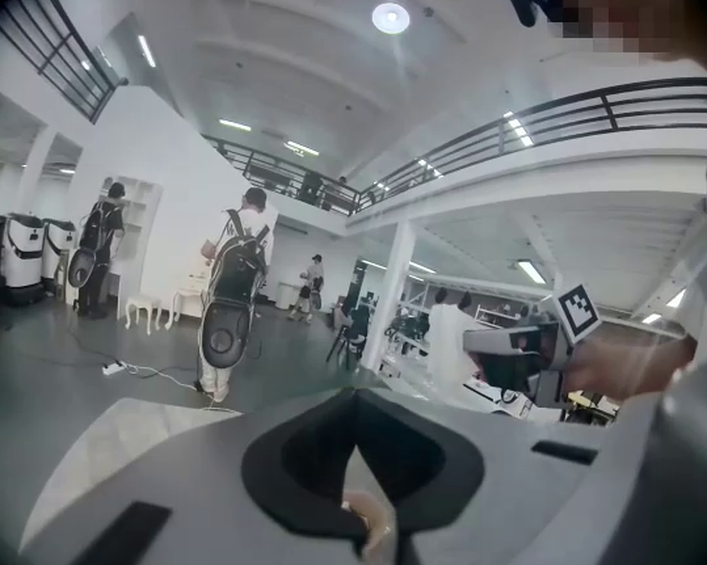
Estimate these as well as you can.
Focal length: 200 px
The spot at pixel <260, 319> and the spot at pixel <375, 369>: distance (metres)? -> 2.5 metres
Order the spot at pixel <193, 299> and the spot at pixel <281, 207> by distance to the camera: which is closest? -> The spot at pixel <193, 299>
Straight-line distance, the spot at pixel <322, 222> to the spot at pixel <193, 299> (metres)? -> 3.3 metres
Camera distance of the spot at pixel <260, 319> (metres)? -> 3.8 metres
